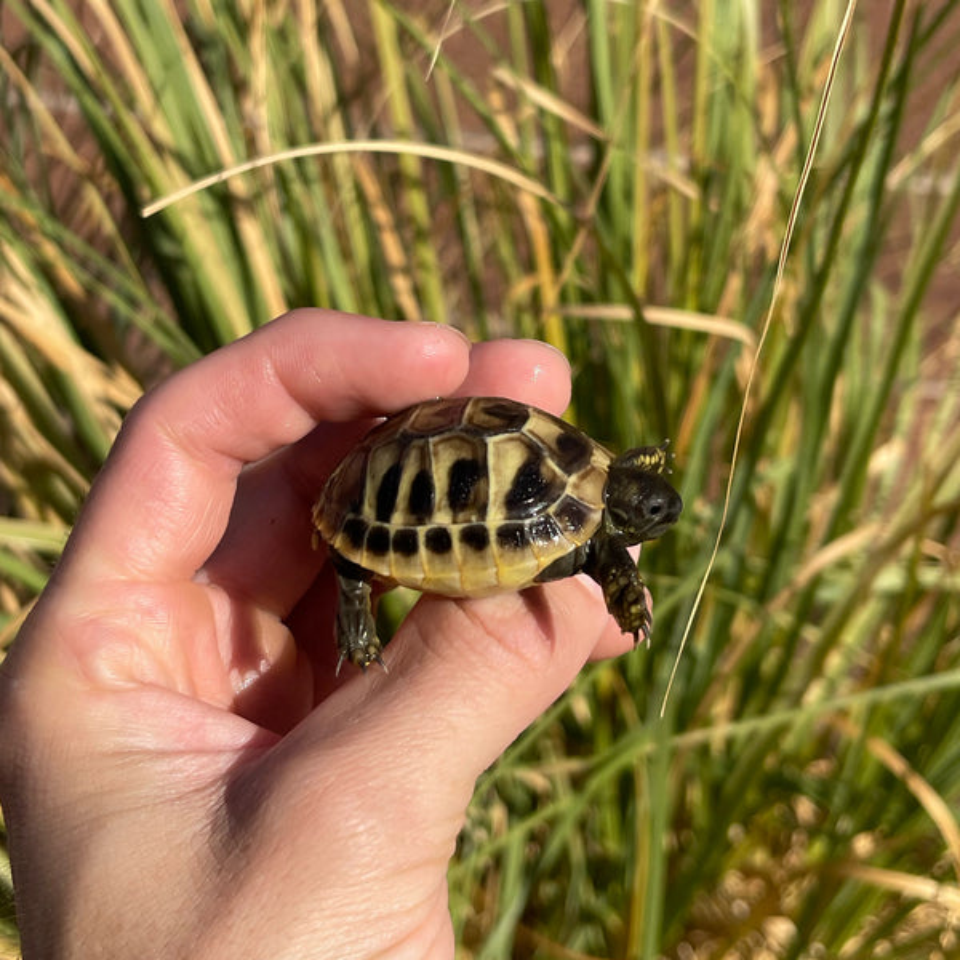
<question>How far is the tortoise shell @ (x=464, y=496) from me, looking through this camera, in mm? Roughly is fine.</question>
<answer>201</answer>
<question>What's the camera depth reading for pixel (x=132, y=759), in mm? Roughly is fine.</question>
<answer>174</answer>
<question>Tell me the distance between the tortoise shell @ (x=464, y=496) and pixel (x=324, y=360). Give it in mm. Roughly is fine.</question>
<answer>28</answer>
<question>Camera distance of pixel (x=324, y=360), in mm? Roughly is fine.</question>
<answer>202</answer>
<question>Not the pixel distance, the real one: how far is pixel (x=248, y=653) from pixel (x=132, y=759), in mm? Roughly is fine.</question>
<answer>38</answer>
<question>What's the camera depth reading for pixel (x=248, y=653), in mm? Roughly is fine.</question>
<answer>210</answer>
